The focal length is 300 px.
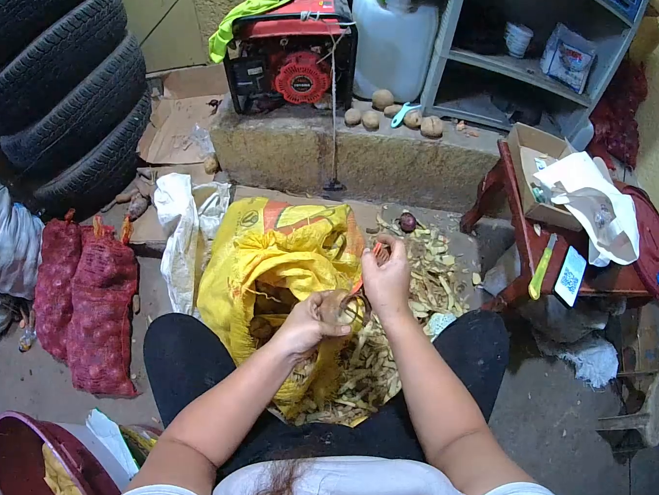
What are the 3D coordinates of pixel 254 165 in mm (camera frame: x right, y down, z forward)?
(-259, -281, 981)

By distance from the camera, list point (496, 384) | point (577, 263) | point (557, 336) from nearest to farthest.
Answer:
1. point (496, 384)
2. point (577, 263)
3. point (557, 336)

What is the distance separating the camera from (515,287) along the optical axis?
61.3 centimetres

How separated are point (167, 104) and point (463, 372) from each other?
4.905ft

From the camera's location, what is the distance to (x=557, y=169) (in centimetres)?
58.0

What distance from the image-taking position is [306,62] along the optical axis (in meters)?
0.70

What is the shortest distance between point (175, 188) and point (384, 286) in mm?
634

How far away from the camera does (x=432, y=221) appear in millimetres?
1073

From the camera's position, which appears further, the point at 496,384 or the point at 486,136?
the point at 486,136

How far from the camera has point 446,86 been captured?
81.3 cm

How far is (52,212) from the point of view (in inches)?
30.73

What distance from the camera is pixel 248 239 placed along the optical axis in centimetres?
52.2

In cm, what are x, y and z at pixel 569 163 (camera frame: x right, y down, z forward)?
(64.3, -22.0, 58.5)

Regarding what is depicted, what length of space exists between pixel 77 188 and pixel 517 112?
1.61 metres

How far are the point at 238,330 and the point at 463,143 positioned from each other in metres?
0.81

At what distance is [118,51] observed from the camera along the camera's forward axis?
684 mm

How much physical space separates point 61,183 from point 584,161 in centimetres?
169.3

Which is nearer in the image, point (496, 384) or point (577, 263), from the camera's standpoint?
point (496, 384)

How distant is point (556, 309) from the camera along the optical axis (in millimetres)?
743

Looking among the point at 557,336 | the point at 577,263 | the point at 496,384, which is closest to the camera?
the point at 496,384

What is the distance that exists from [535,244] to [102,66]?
53.53 inches

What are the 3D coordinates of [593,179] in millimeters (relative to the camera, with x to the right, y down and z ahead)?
(675, -168, 527)
